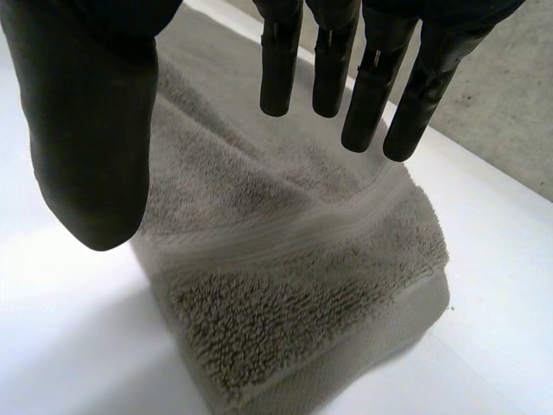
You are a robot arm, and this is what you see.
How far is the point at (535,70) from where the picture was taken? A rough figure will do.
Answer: 55 centimetres
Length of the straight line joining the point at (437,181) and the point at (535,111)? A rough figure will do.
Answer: 24 centimetres
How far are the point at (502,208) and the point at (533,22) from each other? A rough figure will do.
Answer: 31 centimetres
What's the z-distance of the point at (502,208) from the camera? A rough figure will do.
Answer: 50 centimetres
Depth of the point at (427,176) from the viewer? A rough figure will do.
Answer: 50 centimetres
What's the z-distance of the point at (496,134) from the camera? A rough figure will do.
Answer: 60 centimetres
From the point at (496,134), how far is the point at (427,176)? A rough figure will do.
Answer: 22 centimetres
